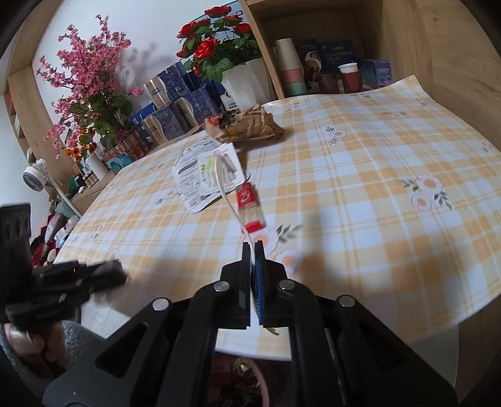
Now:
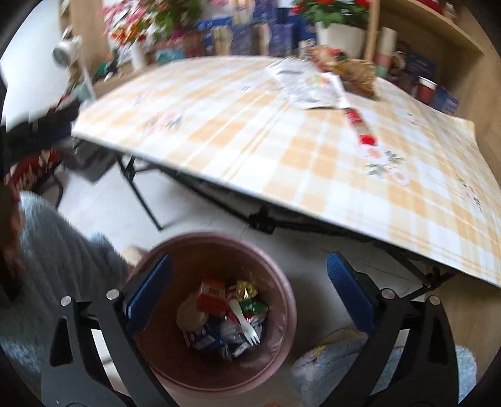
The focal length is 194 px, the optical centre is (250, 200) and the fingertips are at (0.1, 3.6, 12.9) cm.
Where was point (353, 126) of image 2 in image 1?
[241, 212]
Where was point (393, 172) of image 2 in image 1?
[281, 259]
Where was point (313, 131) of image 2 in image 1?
[200, 243]
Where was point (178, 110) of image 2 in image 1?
[117, 247]
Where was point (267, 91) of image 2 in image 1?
[174, 200]
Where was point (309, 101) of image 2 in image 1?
[202, 199]
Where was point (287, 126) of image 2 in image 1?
[180, 247]
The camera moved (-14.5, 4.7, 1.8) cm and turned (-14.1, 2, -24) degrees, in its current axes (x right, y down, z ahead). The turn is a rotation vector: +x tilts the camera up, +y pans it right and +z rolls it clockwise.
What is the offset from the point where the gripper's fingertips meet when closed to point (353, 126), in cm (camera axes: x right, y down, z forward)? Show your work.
In image 1: (241, 212)
Lens distortion: too large to triangulate
Estimated depth ≈ 20.8 cm
Right of the camera ≈ 13.1 cm
Down from the camera ≈ -9.4 cm
Offset = (right, down, depth) - fingertips = (13.1, -9.4, 20.8) - (0.1, 3.6, 12.9) = (13.0, -13.0, 7.9) cm
Between the fingers? no
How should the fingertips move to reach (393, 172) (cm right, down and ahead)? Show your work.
In image 1: (281, 259)
Lens distortion: too large to triangulate
Estimated depth ≈ 16.0 cm
Right of the camera ≈ 14.9 cm
Down from the camera ≈ -2.9 cm
Offset = (right, down, depth) - fingertips = (14.9, -2.9, 16.0) - (0.1, 3.6, 12.9) = (14.8, -6.5, 3.1) cm
Between the fingers? no
